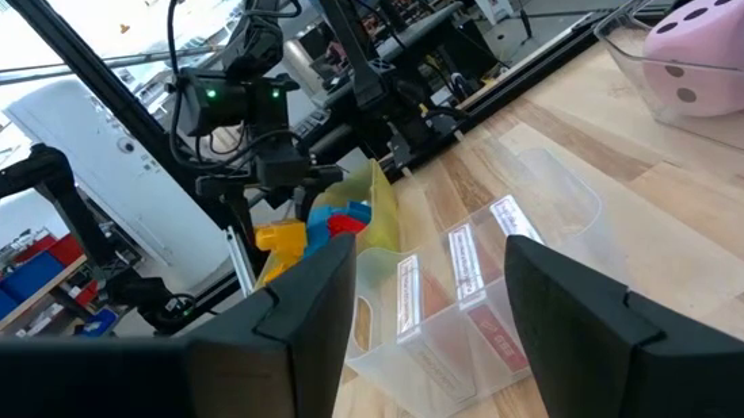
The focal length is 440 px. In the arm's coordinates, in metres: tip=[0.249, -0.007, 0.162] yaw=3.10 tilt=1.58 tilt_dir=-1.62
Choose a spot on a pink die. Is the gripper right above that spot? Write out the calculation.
Pink die: pixel (722, 31)
Spot straight below the gripper: below the image
Error right in the image ≈ 0.226 m
Error up in the image ≈ 0.257 m
Image right, in the arm's axes = (cos(yaw), sin(yaw)) = (cos(3.10), sin(3.10)) = (-0.999, 0.042)
Image up, in the arm's axes = (-sin(yaw), cos(yaw)) = (-0.042, -0.999)
Move = error right × image right + error up × image up = 0.226 × (-0.999, 0.042) + 0.257 × (-0.042, -0.999) = (-0.237, -0.247) m
New position = tip + move = (0.249, -0.007) + (-0.237, -0.247) = (0.012, -0.254) m
Distance to move = √((-0.237)² + (-0.247)²) = 0.342 m
Lined up (within 0.02 m)? 0.342 ≥ 0.02, so no
